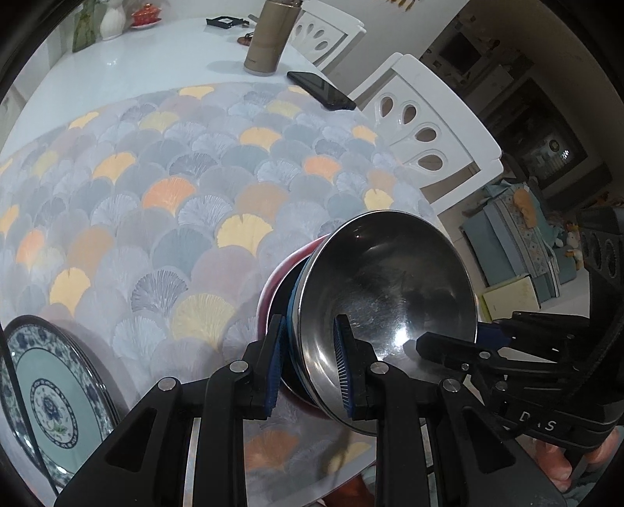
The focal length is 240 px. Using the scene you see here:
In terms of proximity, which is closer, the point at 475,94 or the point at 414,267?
the point at 414,267

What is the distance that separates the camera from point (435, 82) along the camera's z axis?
0.340 m

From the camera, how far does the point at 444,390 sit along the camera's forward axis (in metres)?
0.061

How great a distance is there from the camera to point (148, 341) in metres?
0.159

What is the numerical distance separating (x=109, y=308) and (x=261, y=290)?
0.474 feet

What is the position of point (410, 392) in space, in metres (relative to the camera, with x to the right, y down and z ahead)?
(0.031, 0.041, 0.061)

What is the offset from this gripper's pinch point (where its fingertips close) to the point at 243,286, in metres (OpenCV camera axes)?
(-0.058, -0.011, 0.078)

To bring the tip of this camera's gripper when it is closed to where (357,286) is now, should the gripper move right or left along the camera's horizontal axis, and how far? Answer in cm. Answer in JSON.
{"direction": "right", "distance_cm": 3.2}

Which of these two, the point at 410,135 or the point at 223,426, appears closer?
the point at 223,426

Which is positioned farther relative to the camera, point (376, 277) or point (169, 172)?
point (169, 172)

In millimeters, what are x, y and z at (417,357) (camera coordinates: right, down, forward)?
(74, 66, 143)

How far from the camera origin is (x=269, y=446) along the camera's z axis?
16.1cm

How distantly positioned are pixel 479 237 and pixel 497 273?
0.332 metres

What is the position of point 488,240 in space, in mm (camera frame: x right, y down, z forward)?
(1426, -164, 1510)

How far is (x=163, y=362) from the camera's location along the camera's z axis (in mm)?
157

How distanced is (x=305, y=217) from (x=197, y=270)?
0.126 m

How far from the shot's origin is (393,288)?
15.7cm

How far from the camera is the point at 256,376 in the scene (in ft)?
0.244

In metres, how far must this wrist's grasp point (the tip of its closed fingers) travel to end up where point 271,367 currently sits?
0.052

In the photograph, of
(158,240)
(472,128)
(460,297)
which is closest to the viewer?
(460,297)

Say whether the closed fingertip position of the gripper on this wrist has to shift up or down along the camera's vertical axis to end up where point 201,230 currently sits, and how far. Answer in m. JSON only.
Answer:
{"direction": "up", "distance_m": 0.064}

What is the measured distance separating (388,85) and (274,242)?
47.8cm

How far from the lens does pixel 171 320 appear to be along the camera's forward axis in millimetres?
173

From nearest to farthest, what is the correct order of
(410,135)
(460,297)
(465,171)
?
(460,297) → (465,171) → (410,135)

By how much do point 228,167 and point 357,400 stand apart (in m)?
0.260

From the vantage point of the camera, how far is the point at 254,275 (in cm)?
21.6

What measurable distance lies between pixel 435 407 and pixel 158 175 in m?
0.291
